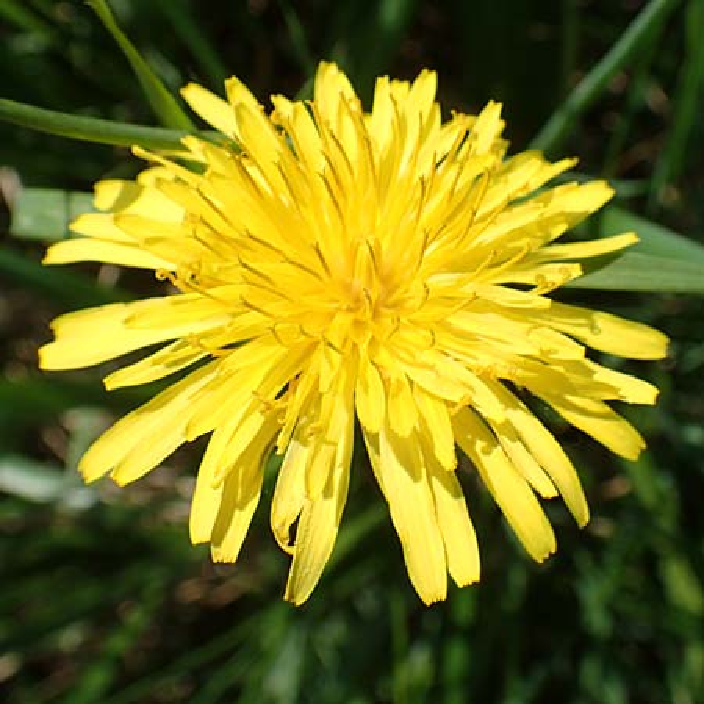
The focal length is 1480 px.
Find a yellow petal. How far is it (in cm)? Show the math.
Position in the image: (321, 521)
Edges: (294, 603), (352, 416)
Apparent size = √((352 − 294)² + (603 − 416)²) = 196 px
Actual size ≈ 1.1 cm
Depth = focal length × actual size / apparent size = 1480 × 1.1 / 196 = 8.3 cm
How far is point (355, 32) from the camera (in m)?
0.108
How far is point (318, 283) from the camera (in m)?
0.084
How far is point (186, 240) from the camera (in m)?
0.083
